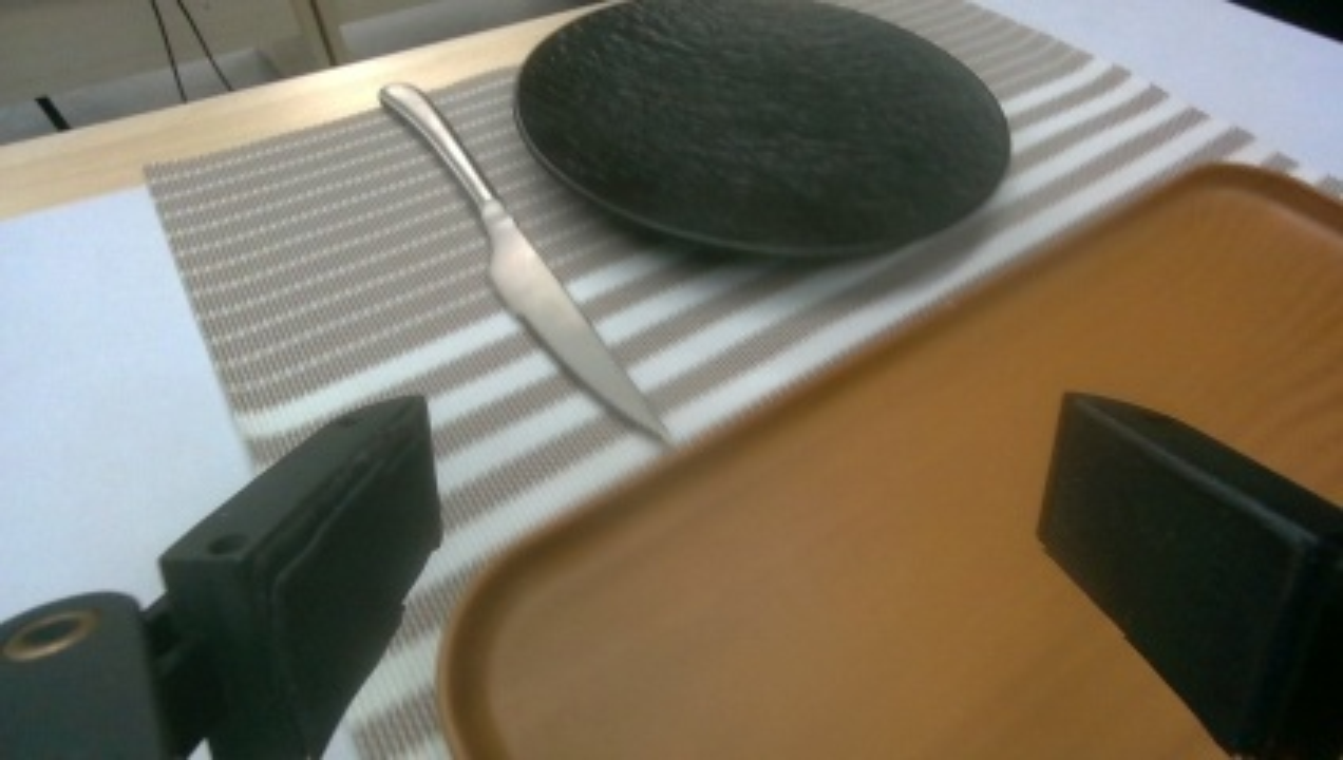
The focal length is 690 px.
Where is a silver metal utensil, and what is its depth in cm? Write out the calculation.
Location: (530, 289)
Edges: (496, 285), (537, 256)
Apparent size = sqrt((537 - 496)^2 + (285 - 256)^2) = 50 px
Actual size: about 1.9 cm
Depth = focal length * actual size / apparent size = 690 * 1.9 / 50 = 26.2 cm
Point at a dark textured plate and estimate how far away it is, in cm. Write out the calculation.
Location: (771, 128)
Edges: (521, 128), (1005, 128)
Apparent size = 1005 - 521 = 484 px
Actual size: about 20.0 cm
Depth = focal length * actual size / apparent size = 690 * 20.0 / 484 = 28.5 cm
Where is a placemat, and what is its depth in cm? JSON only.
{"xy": [318, 220], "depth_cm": 26.2}
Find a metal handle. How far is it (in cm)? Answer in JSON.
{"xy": [403, 99], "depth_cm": 30.8}
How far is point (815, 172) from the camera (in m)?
0.28
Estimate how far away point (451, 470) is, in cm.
19.6
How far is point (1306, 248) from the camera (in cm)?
27.9
